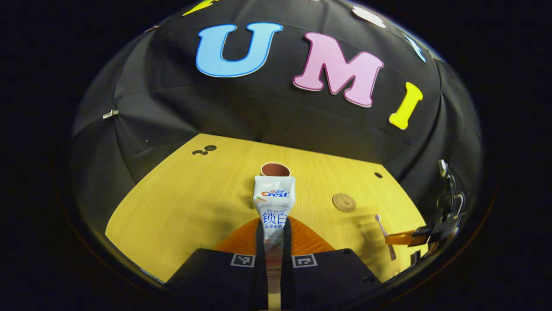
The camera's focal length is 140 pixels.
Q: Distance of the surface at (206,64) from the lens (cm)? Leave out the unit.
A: 36
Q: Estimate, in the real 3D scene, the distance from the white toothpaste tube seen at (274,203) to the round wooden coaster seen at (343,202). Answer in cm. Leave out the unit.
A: 34
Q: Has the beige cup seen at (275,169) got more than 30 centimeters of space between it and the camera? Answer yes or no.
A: Yes
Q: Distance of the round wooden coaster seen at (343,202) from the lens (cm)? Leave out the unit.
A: 37
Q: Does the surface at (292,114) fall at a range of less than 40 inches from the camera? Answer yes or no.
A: Yes
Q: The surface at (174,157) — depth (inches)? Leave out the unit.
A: 17
